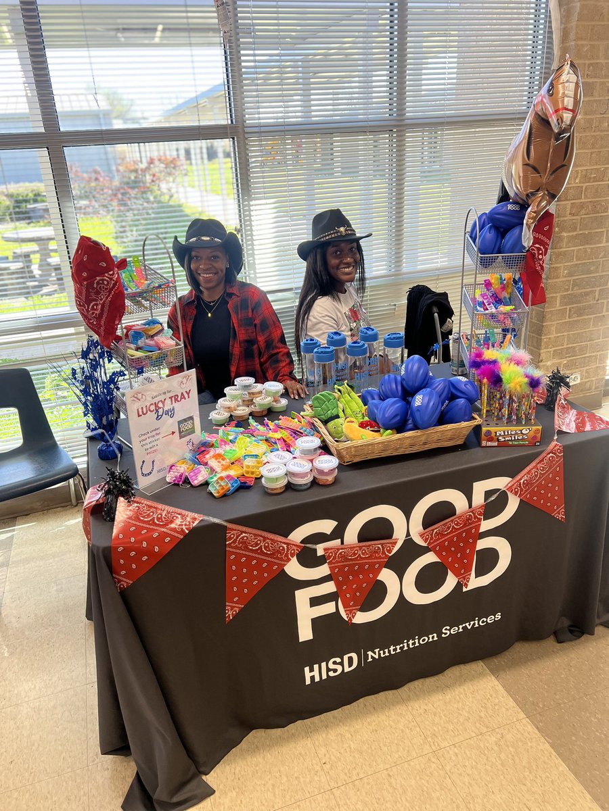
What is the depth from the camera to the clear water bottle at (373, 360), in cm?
210.6
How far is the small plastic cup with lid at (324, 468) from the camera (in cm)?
157.9
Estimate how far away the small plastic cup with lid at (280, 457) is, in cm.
166.3
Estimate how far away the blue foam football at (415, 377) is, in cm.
169.8
